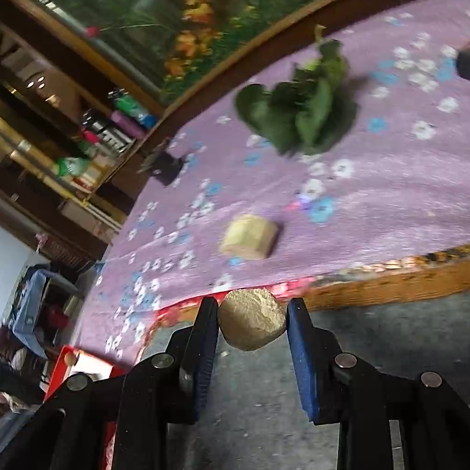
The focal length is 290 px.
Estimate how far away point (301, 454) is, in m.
0.12
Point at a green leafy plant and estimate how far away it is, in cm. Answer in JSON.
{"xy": [308, 112], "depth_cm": 25.7}
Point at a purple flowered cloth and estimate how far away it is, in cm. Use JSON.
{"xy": [442, 160], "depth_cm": 16.2}
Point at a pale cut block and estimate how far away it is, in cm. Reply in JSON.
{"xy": [251, 318], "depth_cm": 11.4}
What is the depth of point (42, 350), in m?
2.76
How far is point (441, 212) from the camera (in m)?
0.14
